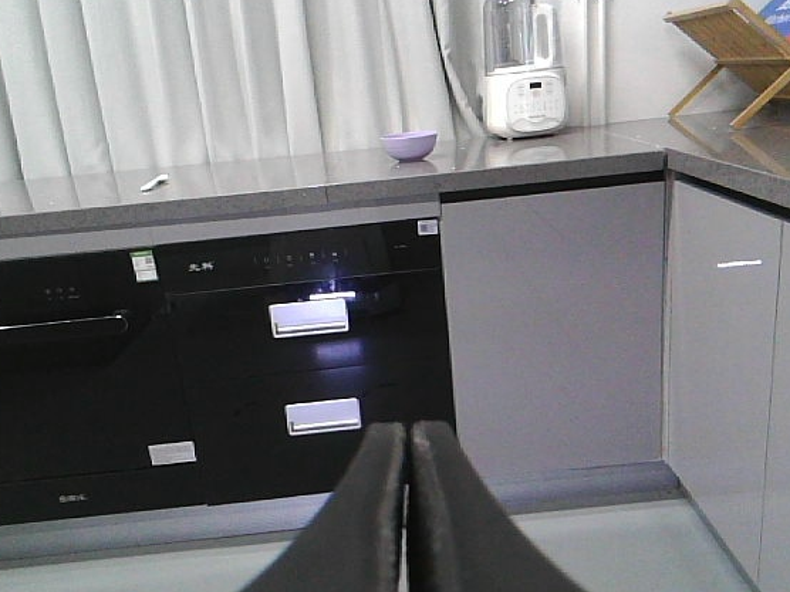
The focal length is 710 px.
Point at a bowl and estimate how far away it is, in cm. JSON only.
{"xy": [408, 146], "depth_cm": 161.0}
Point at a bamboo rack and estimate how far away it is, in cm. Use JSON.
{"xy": [752, 53], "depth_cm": 165.5}
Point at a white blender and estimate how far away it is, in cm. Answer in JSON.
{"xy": [523, 66], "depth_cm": 184.0}
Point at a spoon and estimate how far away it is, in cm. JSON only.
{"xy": [152, 183], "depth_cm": 163.4}
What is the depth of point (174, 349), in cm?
154.2
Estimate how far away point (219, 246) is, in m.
1.473
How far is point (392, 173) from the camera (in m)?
1.496
